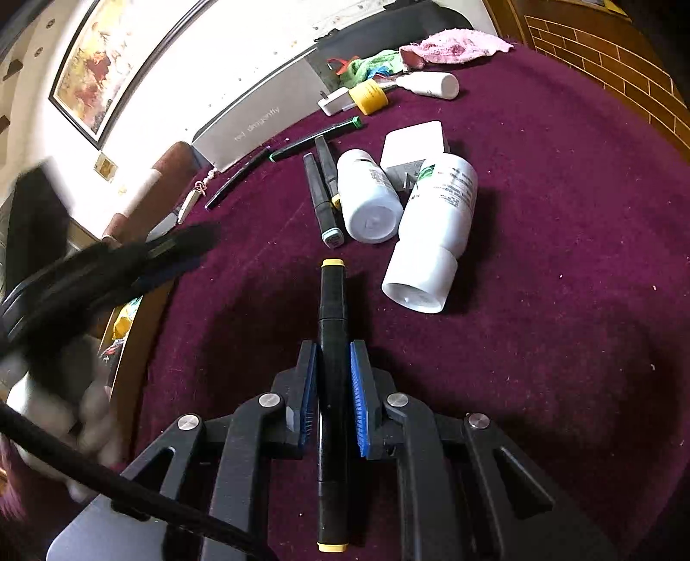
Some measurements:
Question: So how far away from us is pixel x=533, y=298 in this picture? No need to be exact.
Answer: 9 centimetres.

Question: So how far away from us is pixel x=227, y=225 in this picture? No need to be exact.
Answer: 31 centimetres.

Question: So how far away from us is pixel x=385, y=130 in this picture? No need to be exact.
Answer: 23 centimetres.

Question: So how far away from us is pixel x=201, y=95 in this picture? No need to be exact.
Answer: 130 centimetres.

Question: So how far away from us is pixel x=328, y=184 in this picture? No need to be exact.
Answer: 20 centimetres.

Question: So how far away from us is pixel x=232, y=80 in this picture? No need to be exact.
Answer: 124 centimetres.

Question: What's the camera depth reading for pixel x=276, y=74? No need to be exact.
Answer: 32 centimetres.

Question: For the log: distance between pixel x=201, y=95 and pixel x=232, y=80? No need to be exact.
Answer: 26 centimetres.

